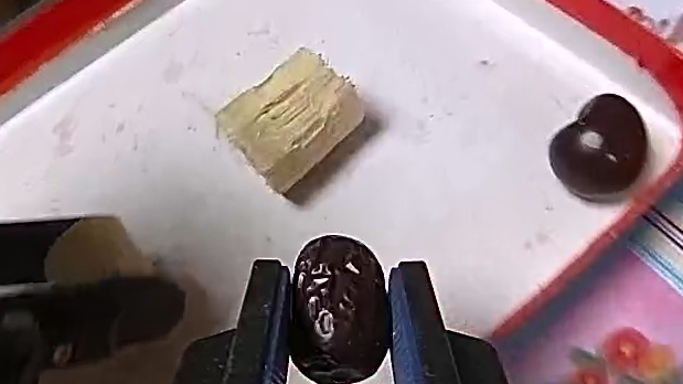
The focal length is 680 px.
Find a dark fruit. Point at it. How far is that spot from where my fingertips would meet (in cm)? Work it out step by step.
Where the fingertips would meet: pixel (339, 293), depth ≈ 12.9 cm
Dark fruit: pixel (337, 276), depth ≈ 11.9 cm
Ahead = object depth - fingertip depth = 11.9 - 12.9 = -1.0 cm
Right of the fingertips ≈ -0.1 cm
Down from the fingertips ≈ -0.6 cm
Distance = sqrt(ahead^2 + right^2 + down^2) = sqrt((-1.0)^2 + (-0.1)^2 + (-0.6)^2) = 1.2 cm
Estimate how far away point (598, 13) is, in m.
0.198
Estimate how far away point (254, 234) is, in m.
0.204
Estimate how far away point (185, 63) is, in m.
0.261
